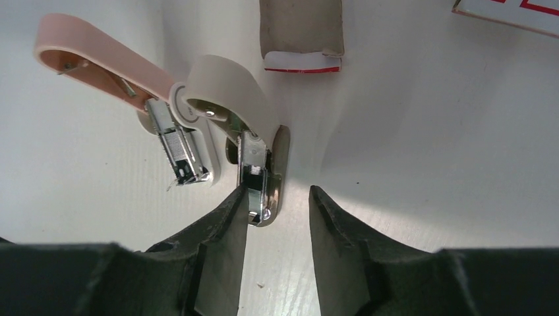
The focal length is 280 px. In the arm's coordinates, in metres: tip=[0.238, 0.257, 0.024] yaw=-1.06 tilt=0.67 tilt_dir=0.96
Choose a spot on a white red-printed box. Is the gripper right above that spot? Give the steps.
White red-printed box: at (530, 14)
Going straight down, the gripper lands at: (286, 181)
Error right in the image ≈ 0.096 m
Error up in the image ≈ 0.081 m
Image right, in the arm's axes = (cos(yaw), sin(yaw)) = (cos(-1.06), sin(-1.06)) = (0.489, -0.872)
Image up, in the arm's axes = (-sin(yaw), cos(yaw)) = (0.872, 0.489)
Move = error right × image right + error up × image up = 0.096 × (0.489, -0.872) + 0.081 × (0.872, 0.489) = (0.118, -0.044) m
Target = tip + move = (0.238, 0.257) + (0.118, -0.044) = (0.356, 0.213) m
Length of the move = √(0.118² + (-0.044)²) = 0.126 m
Lined up (within 0.02 m)? 0.126 ≥ 0.02, so no
